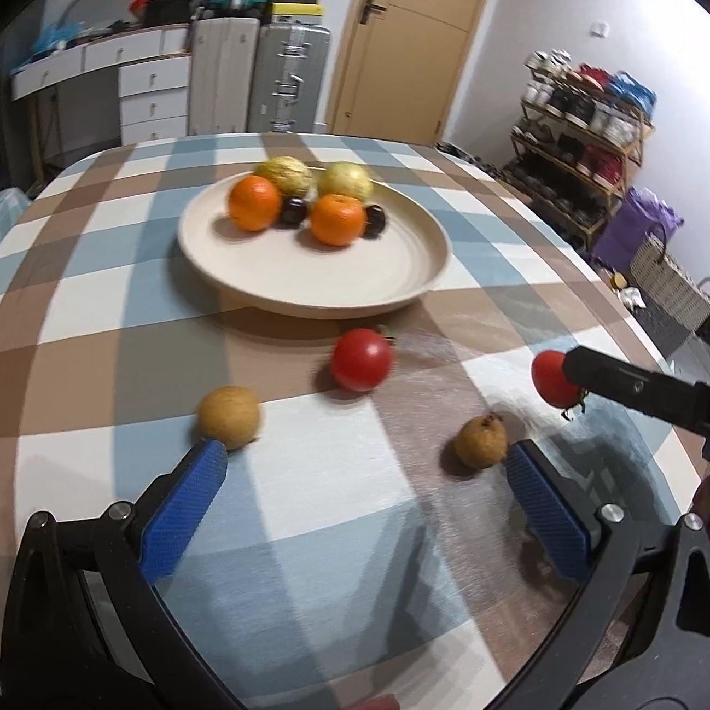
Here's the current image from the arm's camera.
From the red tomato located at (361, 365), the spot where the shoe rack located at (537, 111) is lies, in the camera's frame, 87 centimeters to the right, 118 centimeters up and 109 centimeters forward.
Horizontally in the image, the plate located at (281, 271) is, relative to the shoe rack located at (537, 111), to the left.
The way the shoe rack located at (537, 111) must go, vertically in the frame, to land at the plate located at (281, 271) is down.
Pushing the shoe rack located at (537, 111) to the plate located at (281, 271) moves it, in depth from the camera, closer
